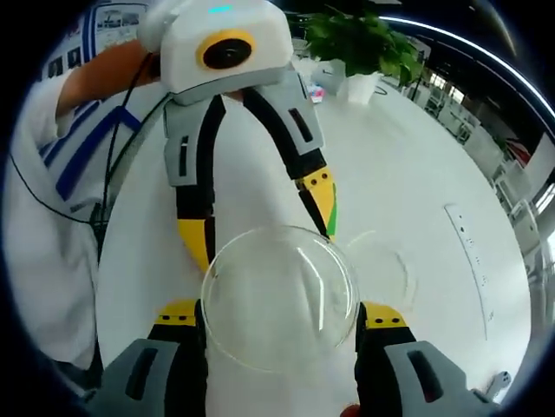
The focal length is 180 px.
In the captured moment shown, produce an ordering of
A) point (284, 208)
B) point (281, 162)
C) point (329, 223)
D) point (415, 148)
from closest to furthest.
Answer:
point (329, 223), point (284, 208), point (281, 162), point (415, 148)

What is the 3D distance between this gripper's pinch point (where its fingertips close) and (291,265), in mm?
25

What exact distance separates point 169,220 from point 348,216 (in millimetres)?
219

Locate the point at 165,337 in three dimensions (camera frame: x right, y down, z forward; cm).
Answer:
(-5.5, 5.6, 5.6)

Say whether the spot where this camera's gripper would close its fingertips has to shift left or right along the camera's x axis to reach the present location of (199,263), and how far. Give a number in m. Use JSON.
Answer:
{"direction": "left", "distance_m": 0.076}

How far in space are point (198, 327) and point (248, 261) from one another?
0.255 ft

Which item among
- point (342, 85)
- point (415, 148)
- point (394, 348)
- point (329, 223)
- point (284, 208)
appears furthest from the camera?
point (342, 85)

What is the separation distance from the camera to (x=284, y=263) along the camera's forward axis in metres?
0.148

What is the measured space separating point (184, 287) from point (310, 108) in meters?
0.189

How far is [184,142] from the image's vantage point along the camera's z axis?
0.097m

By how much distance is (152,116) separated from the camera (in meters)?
1.666

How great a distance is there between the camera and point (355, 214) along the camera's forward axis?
0.225m

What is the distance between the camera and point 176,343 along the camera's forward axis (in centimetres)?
5.5

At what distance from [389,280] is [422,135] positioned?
0.527 metres

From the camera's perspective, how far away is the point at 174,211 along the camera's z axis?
19.6 cm

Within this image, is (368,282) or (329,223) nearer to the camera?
(329,223)

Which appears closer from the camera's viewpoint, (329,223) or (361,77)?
(329,223)

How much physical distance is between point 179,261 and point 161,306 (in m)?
0.052

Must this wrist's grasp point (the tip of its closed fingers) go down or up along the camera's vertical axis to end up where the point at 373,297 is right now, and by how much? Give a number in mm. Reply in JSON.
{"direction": "down", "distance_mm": 34}

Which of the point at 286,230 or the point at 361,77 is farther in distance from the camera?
the point at 361,77

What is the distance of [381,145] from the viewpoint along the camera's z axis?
33.5 centimetres

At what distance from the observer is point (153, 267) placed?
0.154 meters

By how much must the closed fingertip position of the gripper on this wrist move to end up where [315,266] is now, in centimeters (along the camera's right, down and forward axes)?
(1.3, -1.2, 2.0)

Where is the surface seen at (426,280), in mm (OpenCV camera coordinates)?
(185, 86, 178)

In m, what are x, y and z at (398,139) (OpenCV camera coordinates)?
(0.282, -0.187, 0.369)

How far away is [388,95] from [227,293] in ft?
3.256

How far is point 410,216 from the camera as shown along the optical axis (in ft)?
0.766
